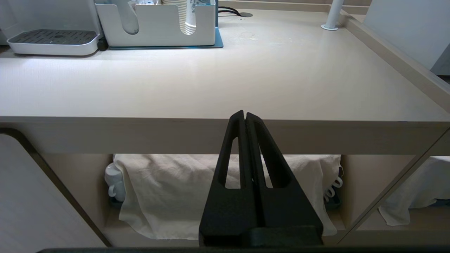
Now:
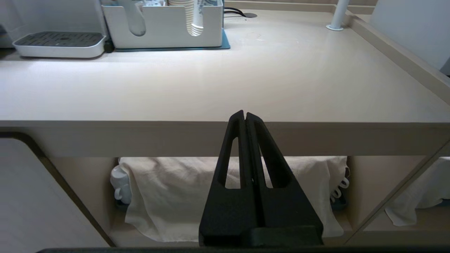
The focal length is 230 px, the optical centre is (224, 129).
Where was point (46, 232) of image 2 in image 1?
[40, 229]
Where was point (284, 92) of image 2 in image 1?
[274, 91]
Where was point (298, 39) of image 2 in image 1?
[292, 38]
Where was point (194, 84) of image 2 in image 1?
[185, 82]
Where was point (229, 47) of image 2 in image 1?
[222, 46]
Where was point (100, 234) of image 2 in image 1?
[94, 231]
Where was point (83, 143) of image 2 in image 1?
[73, 140]
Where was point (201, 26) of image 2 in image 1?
[194, 25]
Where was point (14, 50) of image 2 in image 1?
[8, 47]
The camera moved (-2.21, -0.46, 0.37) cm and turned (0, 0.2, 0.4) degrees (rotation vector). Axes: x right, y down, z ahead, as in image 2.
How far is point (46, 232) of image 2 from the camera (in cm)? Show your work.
In image 1: (40, 229)
Lens distortion: small
Without the rotation = (40, 229) rotated by (0, -0.2, -0.4) degrees = (39, 231)
Parallax in x = 39 - 46 = -7 px, too small to triangulate
Depth by eye ≈ 65.5 cm
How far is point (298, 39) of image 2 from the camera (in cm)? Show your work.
In image 1: (292, 38)
Lens distortion: small
Without the rotation = (292, 38) rotated by (0, -0.2, -0.4) degrees = (290, 38)
Parallax in x = 290 - 298 = -8 px, too small to triangulate
Depth by eye ≈ 68.9 cm
